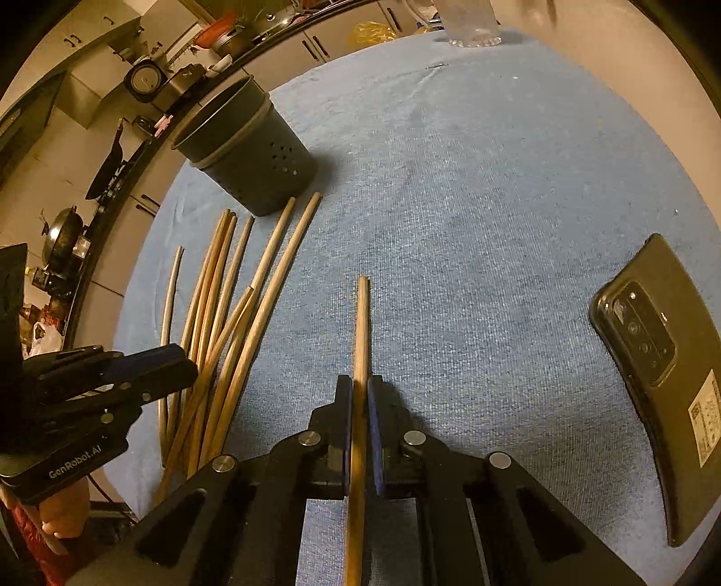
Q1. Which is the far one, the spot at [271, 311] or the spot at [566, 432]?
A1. The spot at [271, 311]

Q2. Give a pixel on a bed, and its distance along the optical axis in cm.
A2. I can't find the bed in this picture.

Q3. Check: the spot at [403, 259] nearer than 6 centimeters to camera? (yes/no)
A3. No

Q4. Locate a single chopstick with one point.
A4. [361, 325]

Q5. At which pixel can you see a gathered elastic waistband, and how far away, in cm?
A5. I can't tell, because I don't see any gathered elastic waistband.

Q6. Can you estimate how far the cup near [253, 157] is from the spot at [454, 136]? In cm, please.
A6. Approx. 14.3 centimeters

